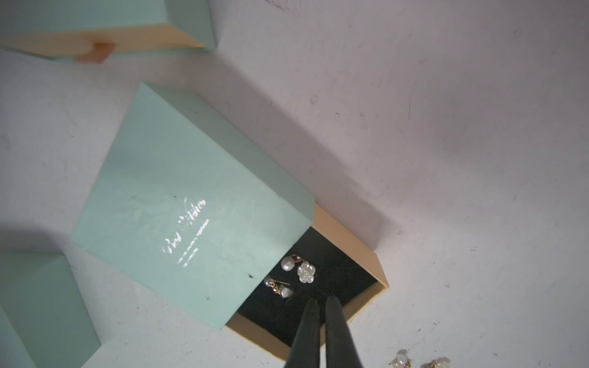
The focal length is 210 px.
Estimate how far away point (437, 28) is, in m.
0.108
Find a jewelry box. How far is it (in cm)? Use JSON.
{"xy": [191, 197], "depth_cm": 9.8}
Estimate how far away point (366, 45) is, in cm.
11.0
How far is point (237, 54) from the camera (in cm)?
11.1
